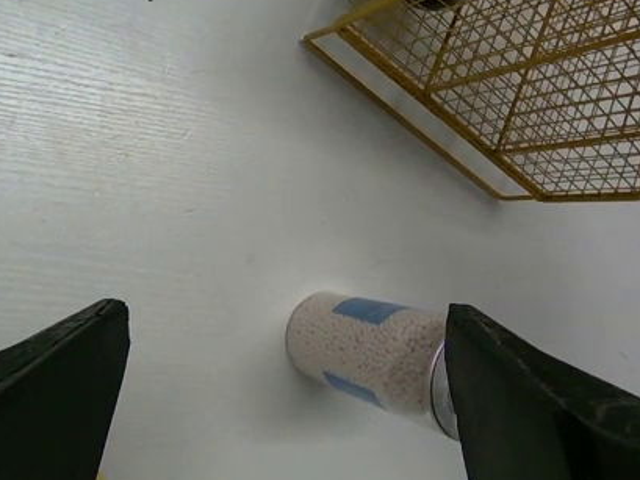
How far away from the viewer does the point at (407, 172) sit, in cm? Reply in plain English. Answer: 45.2 cm, roughly.
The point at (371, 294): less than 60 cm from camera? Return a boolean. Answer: true
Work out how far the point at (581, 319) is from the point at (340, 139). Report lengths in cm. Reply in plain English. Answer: I'd say 30.5 cm.
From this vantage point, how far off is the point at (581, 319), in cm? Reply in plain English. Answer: Depth: 56.7 cm.
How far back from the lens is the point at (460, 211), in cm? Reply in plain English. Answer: Roughly 48.1 cm.
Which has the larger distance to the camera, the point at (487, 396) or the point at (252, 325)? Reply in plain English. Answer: The point at (252, 325), I'd say.
